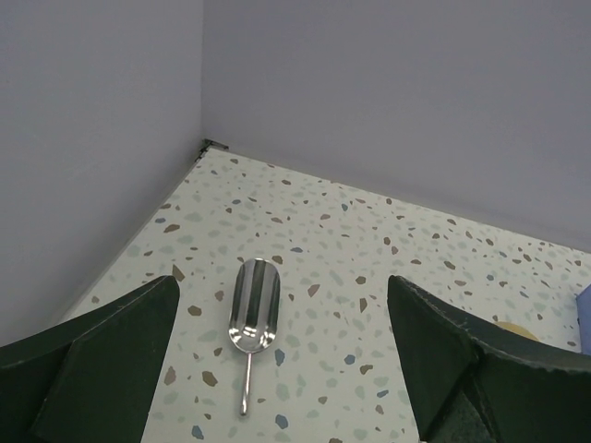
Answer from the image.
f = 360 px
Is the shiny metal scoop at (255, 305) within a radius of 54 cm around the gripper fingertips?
yep
